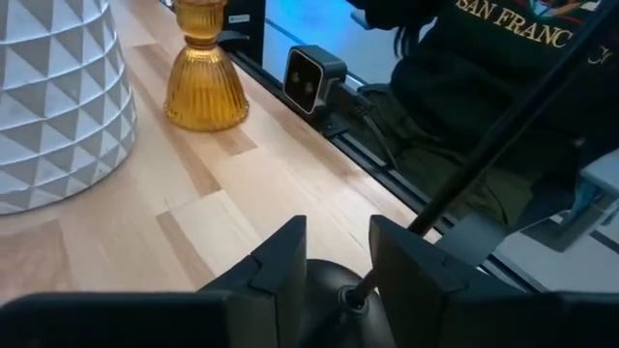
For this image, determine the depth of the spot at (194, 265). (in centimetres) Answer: I'd say 17.2 centimetres.
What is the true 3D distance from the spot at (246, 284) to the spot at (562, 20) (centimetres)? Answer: The distance is about 61.1 centimetres.
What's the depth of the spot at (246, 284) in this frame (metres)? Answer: Around 0.061 metres.
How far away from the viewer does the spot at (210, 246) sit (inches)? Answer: I'd estimate 7.2 inches.
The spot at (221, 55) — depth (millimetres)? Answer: Somewhere near 253 millimetres.
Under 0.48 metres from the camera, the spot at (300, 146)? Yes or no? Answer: Yes
